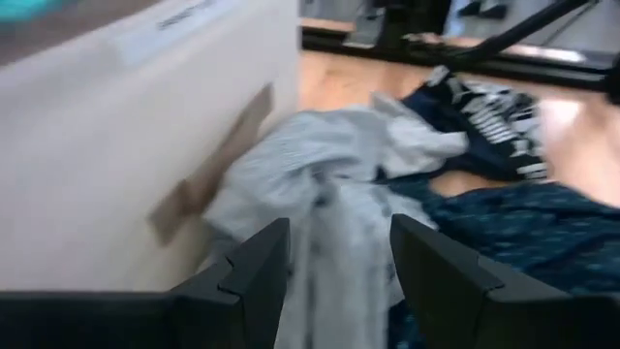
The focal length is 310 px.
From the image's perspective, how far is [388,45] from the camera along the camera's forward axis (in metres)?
0.587

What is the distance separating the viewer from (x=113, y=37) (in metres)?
0.115

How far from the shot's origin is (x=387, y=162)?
32.4 cm

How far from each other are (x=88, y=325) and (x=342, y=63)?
1.995 ft

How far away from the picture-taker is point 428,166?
339 millimetres

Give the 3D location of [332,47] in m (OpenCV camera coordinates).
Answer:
(0.040, -0.258, 0.616)

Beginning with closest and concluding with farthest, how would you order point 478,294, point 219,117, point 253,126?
point 478,294 < point 219,117 < point 253,126

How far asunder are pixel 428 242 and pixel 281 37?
0.227 metres

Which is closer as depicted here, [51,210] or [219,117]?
[51,210]

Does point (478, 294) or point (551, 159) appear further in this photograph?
point (551, 159)

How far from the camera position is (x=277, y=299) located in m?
0.090

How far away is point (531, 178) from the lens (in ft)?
1.118

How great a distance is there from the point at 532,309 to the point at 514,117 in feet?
1.439

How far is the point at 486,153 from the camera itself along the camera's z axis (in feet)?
1.209

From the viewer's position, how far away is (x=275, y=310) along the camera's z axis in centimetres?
8.9

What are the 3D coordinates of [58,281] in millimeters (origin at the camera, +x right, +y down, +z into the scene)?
(-98, 40, 120)

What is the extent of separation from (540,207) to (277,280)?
26.9 centimetres

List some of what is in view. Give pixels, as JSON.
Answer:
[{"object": "light grey crumpled garment", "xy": [320, 174]}]
